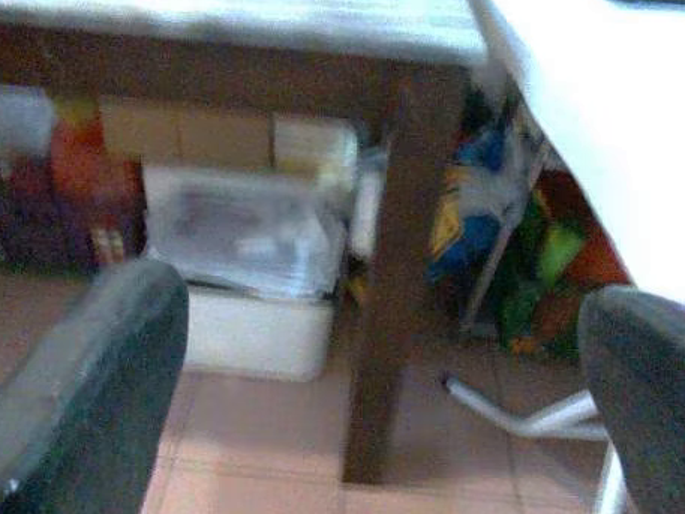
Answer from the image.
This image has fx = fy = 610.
Operator: Pick the farther one: point x=622, y=126 or point x=501, y=132. Reply in plain English.
Robot: Looks like point x=501, y=132.
Operator: camera to point x=429, y=153 distance pls
I need it in meters. Reply in plain English.
Robot: Close to 0.587 m.
Operator: depth check: point x=673, y=12 beyond point x=300, y=44?
Robot: yep
Operator: depth from camera for point x=645, y=174
I need it in meters. Reply in plain English.
Robot: Roughly 0.338 m.
Operator: How far does point x=558, y=96 lie from the point of view of this shot (meters)? Reply in plain English.
Robot: The camera is 0.466 m from point x=558, y=96.
